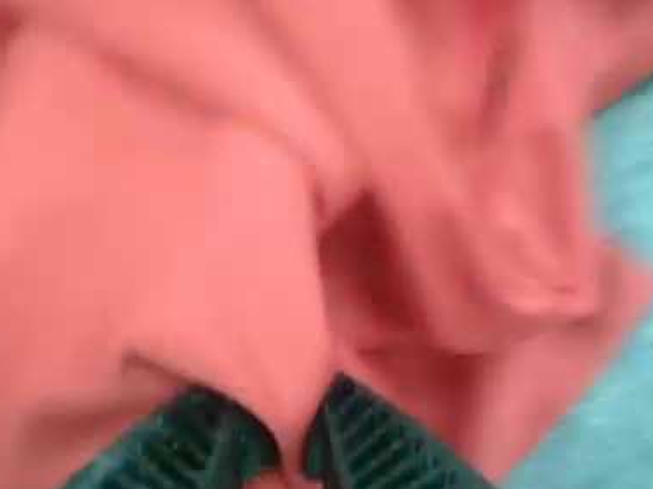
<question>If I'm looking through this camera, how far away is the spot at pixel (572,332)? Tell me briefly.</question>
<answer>Roughly 171 millimetres from the viewpoint.</answer>
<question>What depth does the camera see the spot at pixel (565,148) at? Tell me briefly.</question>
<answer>159 millimetres, roughly.</answer>
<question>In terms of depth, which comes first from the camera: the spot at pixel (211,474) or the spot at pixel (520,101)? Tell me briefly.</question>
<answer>Looks like the spot at pixel (211,474).</answer>
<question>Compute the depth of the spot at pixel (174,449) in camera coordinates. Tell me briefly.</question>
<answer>Roughly 105 millimetres.</answer>
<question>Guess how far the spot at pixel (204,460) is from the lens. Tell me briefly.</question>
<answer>I'd estimate 104 millimetres.</answer>
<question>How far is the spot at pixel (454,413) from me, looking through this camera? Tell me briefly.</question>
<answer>That's 166 millimetres.</answer>
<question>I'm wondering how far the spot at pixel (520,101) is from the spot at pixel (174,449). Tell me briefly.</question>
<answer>About 97 millimetres.</answer>
